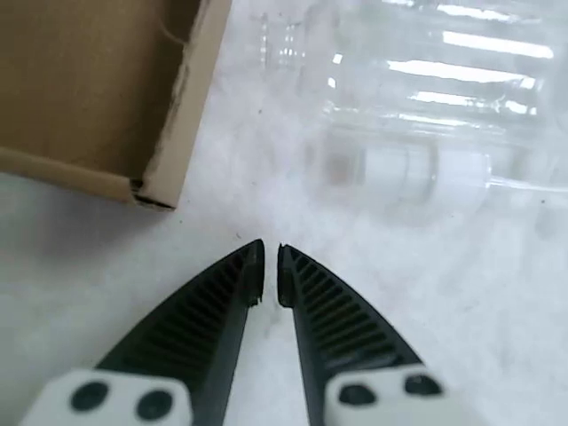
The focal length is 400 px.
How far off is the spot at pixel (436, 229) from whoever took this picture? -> I'd estimate 0.149 m.
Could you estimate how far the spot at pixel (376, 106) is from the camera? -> Estimated at 0.148 m.
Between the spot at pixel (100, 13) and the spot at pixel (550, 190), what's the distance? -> About 0.178 m, straight-line.
